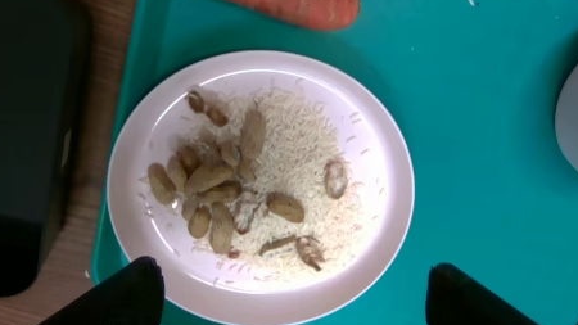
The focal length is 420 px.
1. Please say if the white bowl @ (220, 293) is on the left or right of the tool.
left
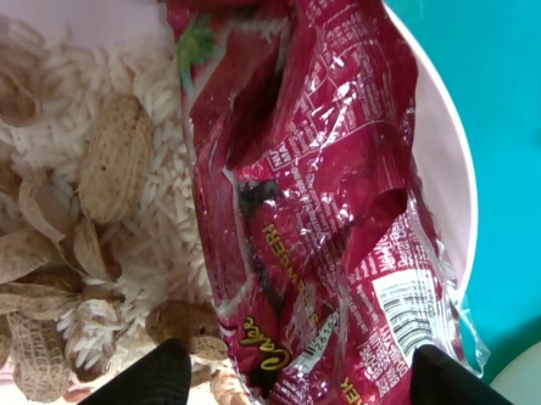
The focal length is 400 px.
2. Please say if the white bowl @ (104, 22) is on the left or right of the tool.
left
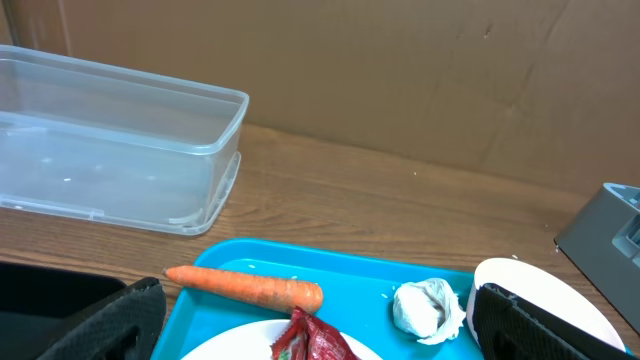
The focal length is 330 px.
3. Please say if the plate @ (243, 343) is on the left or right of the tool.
left
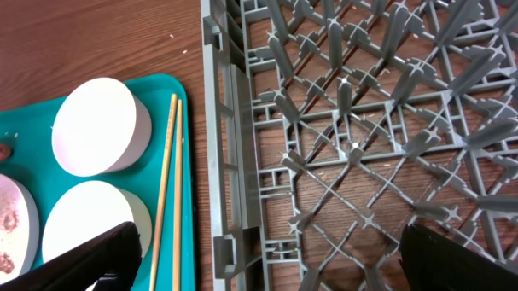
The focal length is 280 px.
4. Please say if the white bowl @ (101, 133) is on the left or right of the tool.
left
